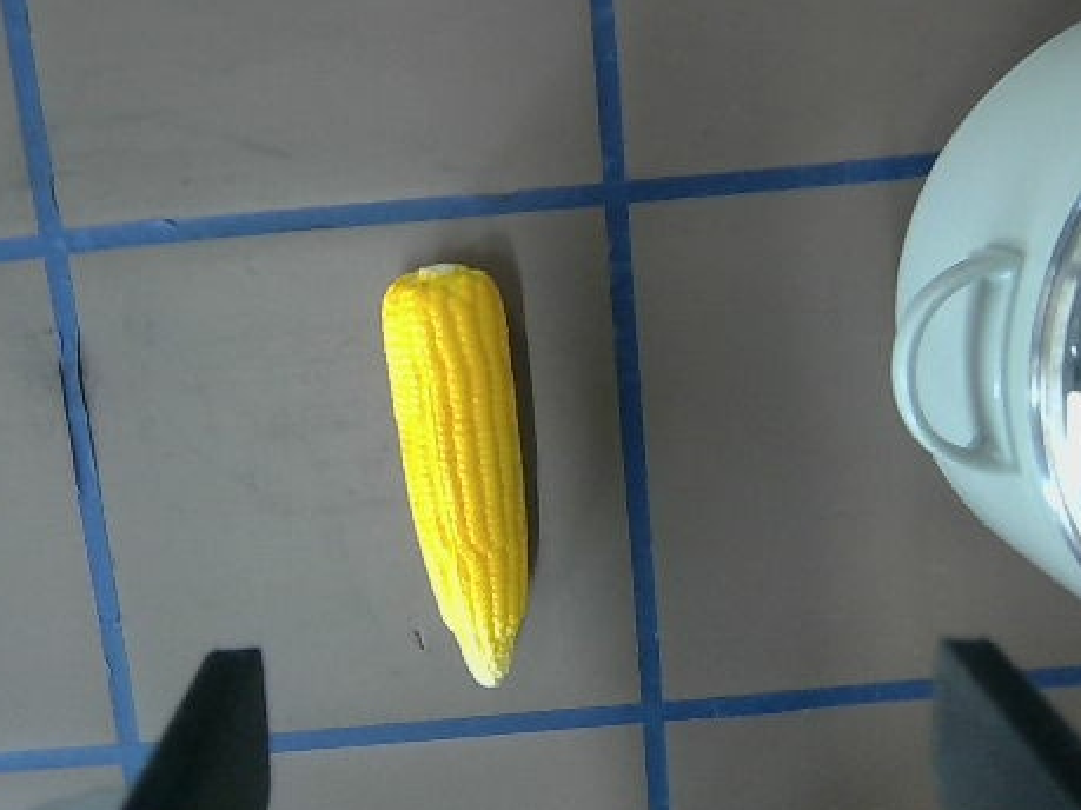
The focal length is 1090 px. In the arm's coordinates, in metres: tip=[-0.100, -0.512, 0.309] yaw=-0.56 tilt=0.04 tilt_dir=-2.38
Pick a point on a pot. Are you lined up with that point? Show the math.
Pot: at (1072, 356)
Going straight down, the gripper lands at: (543, 305)
Gap right in the picture ≈ 0.160 m
Gap up in the picture ≈ 0.007 m (as if seen from straight overhead; perspective puts the point's pixel below the landing spot)
Picture right, in the arm's axes = (cos(yaw), sin(yaw)) = (cos(-0.56), sin(-0.56)) = (0.847, -0.531)
Picture up, in the arm's axes = (-sin(yaw), cos(yaw)) = (0.531, 0.847)
Move = gap right × picture right + gap up × picture up = 0.160 × (0.847, -0.531) + 0.007 × (0.531, 0.847) = (0.139, -0.079) m
Goal = tip + move = (-0.100, -0.512) + (0.139, -0.079) = (0.039, -0.591) m
Length of the move = √(0.139² + (-0.079)²) = 0.160 m
Lined up (within 0.02 m)? 0.160 ≥ 0.02, so no
